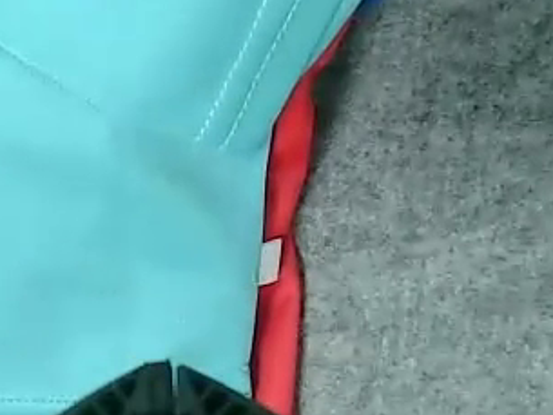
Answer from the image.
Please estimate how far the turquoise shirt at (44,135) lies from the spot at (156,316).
6.1 cm

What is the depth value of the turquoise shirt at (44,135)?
19.1 cm

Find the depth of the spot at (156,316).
22.4 cm

